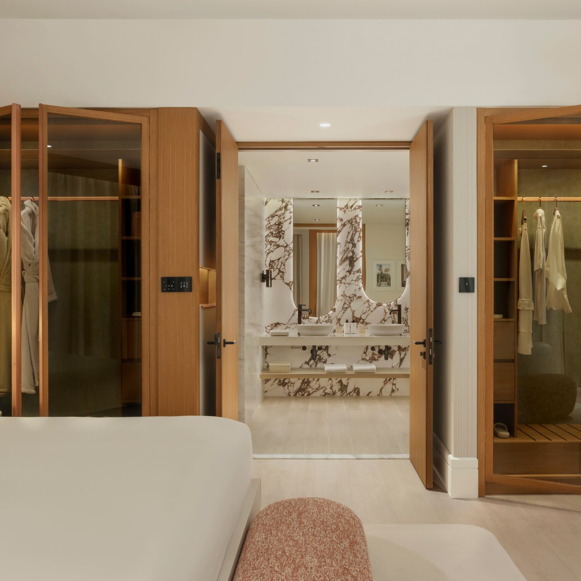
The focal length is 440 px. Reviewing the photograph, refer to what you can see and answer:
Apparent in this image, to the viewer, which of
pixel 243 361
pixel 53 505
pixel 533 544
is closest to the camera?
pixel 53 505

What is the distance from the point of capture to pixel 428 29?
2.64 meters

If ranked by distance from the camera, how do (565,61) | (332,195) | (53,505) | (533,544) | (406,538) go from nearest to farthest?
(53,505)
(406,538)
(533,544)
(565,61)
(332,195)

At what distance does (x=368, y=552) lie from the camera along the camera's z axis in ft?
4.82

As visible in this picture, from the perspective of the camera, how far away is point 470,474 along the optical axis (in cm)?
270

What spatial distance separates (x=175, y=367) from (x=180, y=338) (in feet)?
0.59

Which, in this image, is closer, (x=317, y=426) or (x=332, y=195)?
(x=317, y=426)

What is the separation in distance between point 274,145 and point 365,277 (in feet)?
8.57

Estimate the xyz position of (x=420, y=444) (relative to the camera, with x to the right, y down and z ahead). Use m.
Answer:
(0.87, 1.04, 2.96)

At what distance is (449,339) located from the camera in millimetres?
2783

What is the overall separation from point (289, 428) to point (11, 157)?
305 cm

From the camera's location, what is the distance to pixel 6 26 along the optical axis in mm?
2639

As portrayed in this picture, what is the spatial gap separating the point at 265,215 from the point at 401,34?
10.2 ft

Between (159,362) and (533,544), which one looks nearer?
(533,544)

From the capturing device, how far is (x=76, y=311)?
2.53 meters

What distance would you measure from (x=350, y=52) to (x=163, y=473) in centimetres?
251

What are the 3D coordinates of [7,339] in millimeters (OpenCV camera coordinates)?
(-1638, 284, 2555)

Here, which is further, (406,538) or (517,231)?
(517,231)

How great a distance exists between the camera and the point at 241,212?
4184mm

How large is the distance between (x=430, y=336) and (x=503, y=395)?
576 millimetres

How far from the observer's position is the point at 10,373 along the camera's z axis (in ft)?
8.36

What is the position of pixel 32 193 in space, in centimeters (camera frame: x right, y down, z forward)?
(-146, -55, 249)

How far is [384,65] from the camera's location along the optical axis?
266 cm
